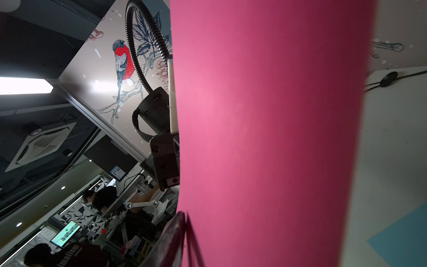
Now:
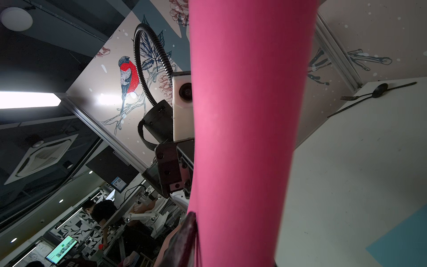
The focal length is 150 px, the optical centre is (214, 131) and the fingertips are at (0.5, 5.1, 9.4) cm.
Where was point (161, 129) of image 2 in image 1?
[158, 119]
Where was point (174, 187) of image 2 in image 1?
[172, 182]
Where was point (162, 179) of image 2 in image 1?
[158, 174]
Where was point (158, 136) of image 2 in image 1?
[154, 126]
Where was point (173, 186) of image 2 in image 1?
[170, 180]
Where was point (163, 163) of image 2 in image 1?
[159, 157]
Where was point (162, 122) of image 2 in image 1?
[159, 112]
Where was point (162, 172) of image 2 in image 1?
[157, 166]
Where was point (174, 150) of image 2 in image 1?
[171, 143]
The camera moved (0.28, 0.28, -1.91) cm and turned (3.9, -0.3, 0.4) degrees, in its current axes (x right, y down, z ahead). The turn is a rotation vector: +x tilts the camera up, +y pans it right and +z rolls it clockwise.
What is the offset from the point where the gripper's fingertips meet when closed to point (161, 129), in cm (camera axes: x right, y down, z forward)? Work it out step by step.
Match in image 1: (158, 119)
Lens distortion: small
Without the rotation = (158, 119) rotated by (-3.9, 0.3, -0.4) degrees = (159, 130)
Parallax in x = 159 - 161 = -2 px, too small to triangulate
Depth: about 25.9 cm
Right of the camera = (x - centre x) * depth / focal length = (161 - 214) * 25.9 / 150 = -9.2 cm
Down from the camera = (y - centre y) * depth / focal length = (129 - 131) * 25.9 / 150 = -0.3 cm
From the fingertips = (right, down, depth) - fingertips = (-9.2, -0.3, 25.9) - (0.5, 5.1, 9.4) = (-9.7, -5.4, 16.5) cm
Between the fingers? no
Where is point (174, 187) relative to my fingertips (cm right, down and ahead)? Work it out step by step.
Match in image 1: (172, 182)
Lens distortion: small
Without the rotation = (172, 182) rotated by (-3.9, 0.3, -0.4) degrees = (172, 194)
Parallax in y = 194 - 187 = 7 px, too small to triangulate
Depth: about 19.8 cm
Right of the camera: about -5.2 cm
Down from the camera: about 6.8 cm
From the fingertips = (right, down, depth) - fingertips = (-5.2, 6.8, 19.8) - (0.5, 5.1, 9.4) = (-5.7, 1.7, 10.4) cm
Between the fingers? no
